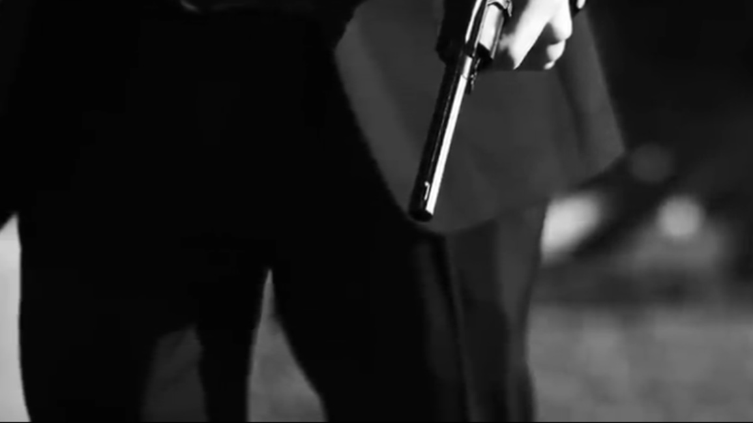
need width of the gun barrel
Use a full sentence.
The gun barrel is approximately 0.016 meters in width.
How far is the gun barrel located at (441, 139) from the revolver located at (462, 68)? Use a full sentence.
The distance separating the gun barrel located at (441, 139) and the revolver located at (462, 68) is roughly 0.050 meters.
